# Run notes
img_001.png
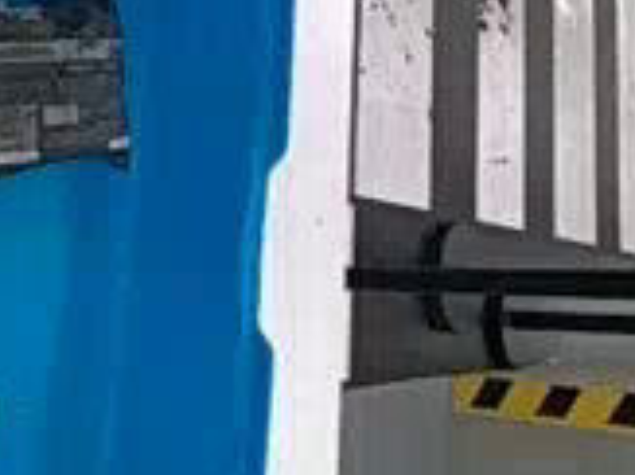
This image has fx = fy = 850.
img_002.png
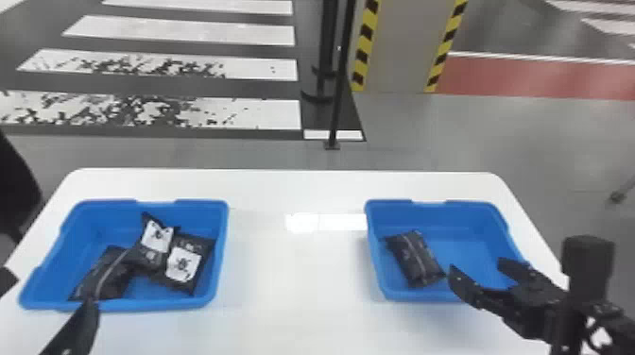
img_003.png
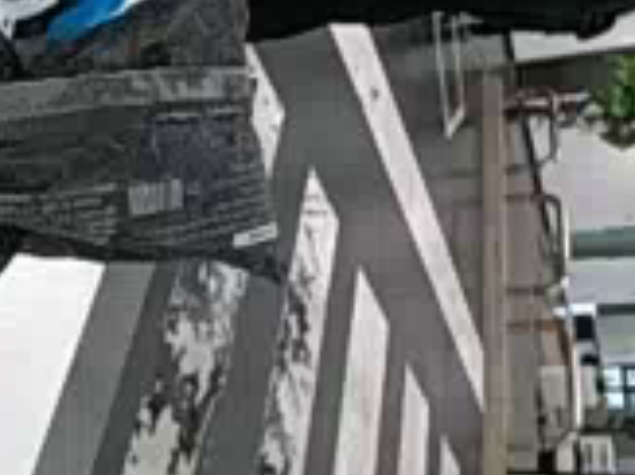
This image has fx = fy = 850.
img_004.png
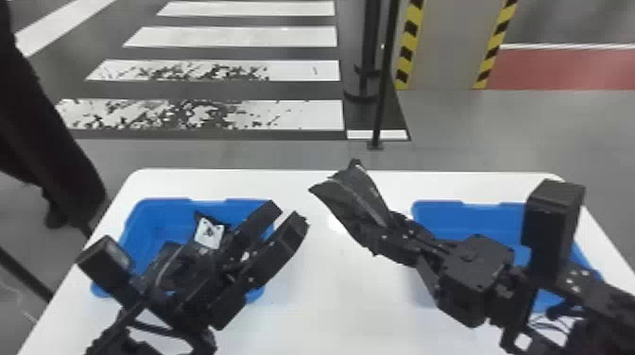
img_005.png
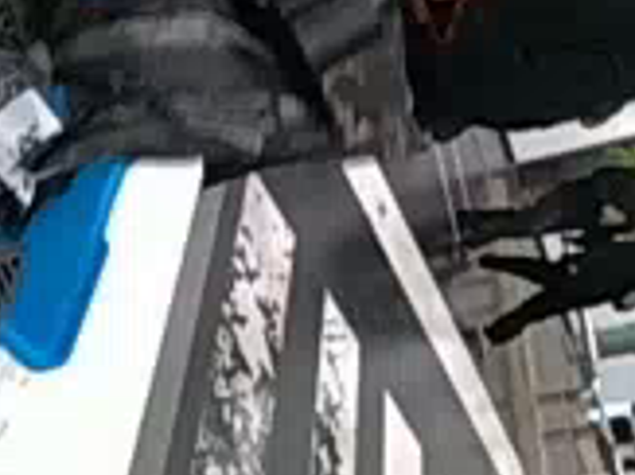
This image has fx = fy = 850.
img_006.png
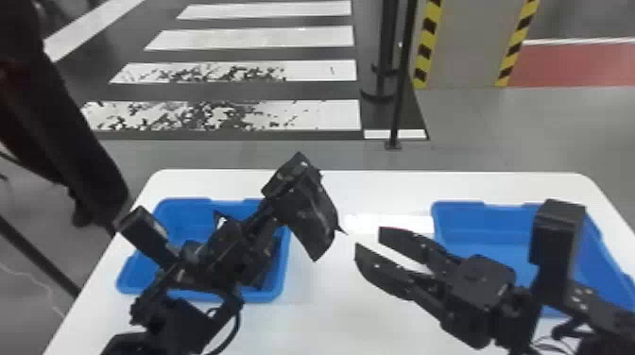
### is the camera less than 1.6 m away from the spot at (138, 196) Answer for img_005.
Yes.

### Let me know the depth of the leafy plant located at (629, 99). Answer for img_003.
Roughly 8.73 m.

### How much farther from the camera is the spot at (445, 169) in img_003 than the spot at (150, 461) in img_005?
4.48 m.

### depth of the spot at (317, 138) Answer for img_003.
Roughly 3.69 m.

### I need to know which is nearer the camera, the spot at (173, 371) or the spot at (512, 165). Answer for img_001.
The spot at (173, 371).

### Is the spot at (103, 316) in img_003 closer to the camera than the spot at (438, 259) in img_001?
Yes.

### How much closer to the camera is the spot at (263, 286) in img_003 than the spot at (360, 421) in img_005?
0.63 m.

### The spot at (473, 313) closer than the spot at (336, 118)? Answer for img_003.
No.

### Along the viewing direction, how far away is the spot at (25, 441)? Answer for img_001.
Roughly 0.37 m.

